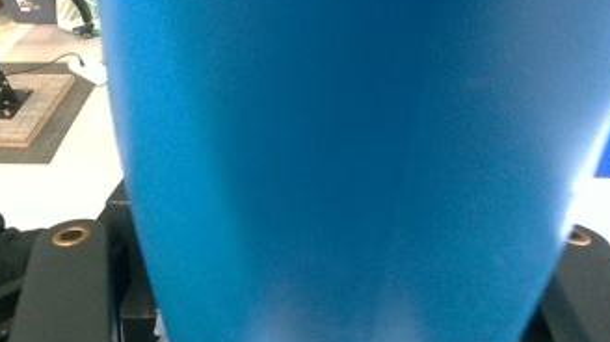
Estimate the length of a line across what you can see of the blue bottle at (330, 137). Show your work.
Actual size ≈ 6.3 cm
Endpoints: (119, 137), (601, 137)
Size in pixels = 601 - 119 = 482 px
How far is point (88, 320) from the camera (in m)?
0.062
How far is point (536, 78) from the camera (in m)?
0.042
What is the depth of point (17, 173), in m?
1.287
